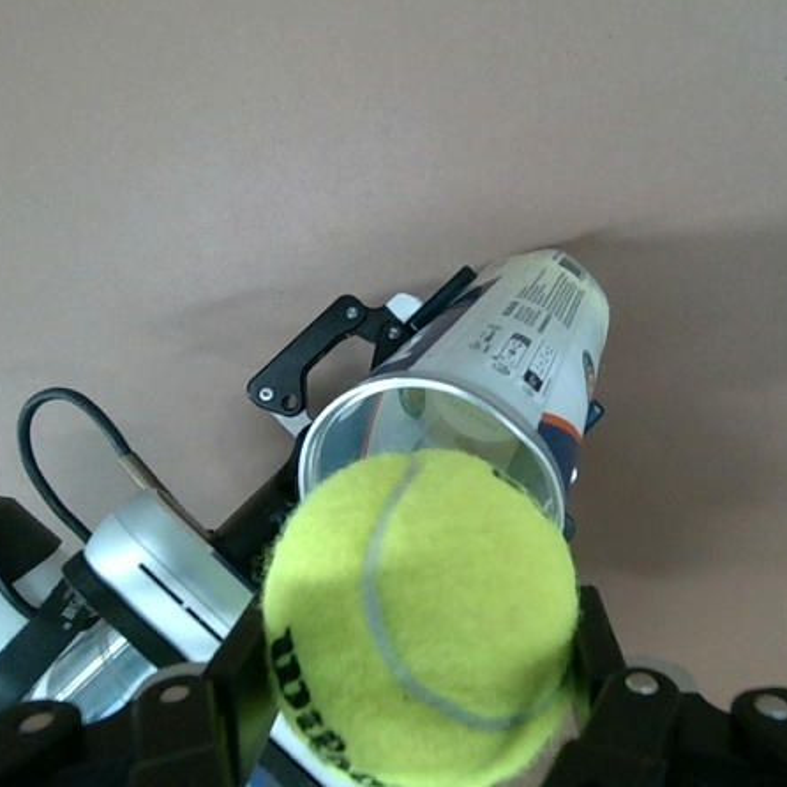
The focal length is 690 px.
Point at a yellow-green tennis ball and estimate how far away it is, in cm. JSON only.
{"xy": [422, 583], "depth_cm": 11.9}
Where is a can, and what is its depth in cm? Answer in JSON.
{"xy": [493, 382], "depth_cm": 19.4}
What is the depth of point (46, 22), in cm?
41.1
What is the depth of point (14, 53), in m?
0.42
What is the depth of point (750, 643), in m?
0.41
